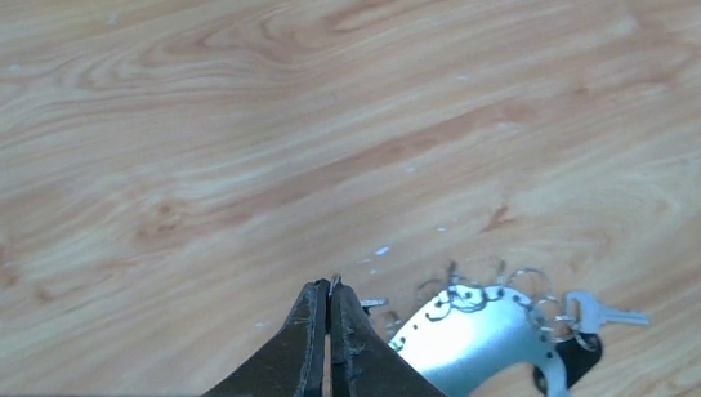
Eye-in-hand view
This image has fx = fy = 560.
**I want to know how far the small silver key at (601,315) is from the camera.**
32.6 cm.

**Report the depth value at the spot at (108,163).**
31.6 cm.

**please estimate depth for the spot at (307,307)**
12.6 cm.

**Give me the range from the camera to the spot at (338,88).**
35.2 cm.

**Please tell me the depth of the spot at (161,241) as seen from the camera.**
30.6 cm.

